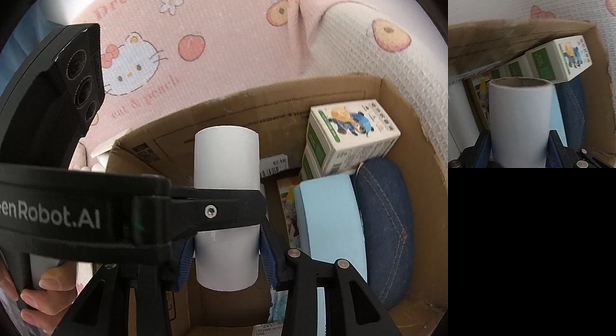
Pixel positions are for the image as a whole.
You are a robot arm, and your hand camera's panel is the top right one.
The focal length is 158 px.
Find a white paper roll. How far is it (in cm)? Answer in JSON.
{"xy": [520, 126], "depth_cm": 9.1}
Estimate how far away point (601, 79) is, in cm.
22.1
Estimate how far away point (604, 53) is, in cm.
20.6
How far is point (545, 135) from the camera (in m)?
0.10
